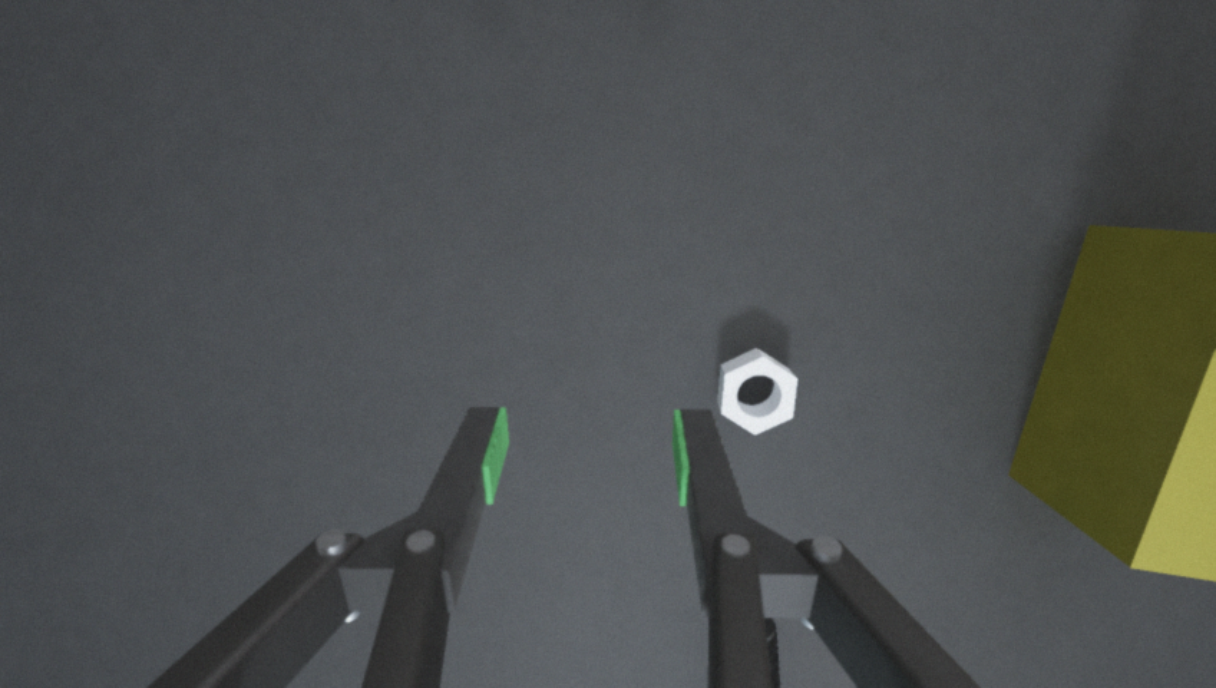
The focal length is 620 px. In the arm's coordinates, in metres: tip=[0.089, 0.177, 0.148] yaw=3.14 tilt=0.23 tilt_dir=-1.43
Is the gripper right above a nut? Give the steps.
Nut: at (765, 410)
Where the gripper would land: (609, 339)
Error right in the image ≈ 0.058 m
Error up in the image ≈ -0.024 m
Image right, in the arm's axes = (cos(yaw), sin(yaw)) = (cos(3.14), sin(3.14)) = (-1.000, 0.002)
Image up, in the arm's axes = (-sin(yaw), cos(yaw)) = (-0.002, -1.000)
Move = error right · image right + error up · image up = 0.058 · (-1.000, 0.002) + (-0.024) · (-0.002, -1.000) = (-0.058, 0.024) m
Goal = tip + move = (0.089, 0.177) + (-0.058, 0.024) = (0.031, 0.201) m
Length of the move = √((-0.058)² + 0.024²) = 0.063 m
Lined up (within 0.02 m)? 0.063 ≥ 0.02, so no
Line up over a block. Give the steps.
Block: at (1132, 402)
Where the gripper would land: (609, 339)
Error right in the image ≈ 0.161 m
Error up in the image ≈ -0.007 m
Image right, in the arm's axes = (cos(yaw), sin(yaw)) = (cos(3.14), sin(3.14)) = (-1.000, 0.002)
Image up, in the arm's axes = (-sin(yaw), cos(yaw)) = (-0.002, -1.000)
Move = error right · image right + error up · image up = 0.161 · (-1.000, 0.002) + (-0.007) · (-0.002, -1.000) = (-0.161, 0.007) m
Goal = tip + move = (0.089, 0.177) + (-0.161, 0.007) = (-0.072, 0.184) m
Length of the move = √((-0.161)² + 0.007²) = 0.161 m
Lined up already (within 0.02 m)? 0.161 ≥ 0.02, so no
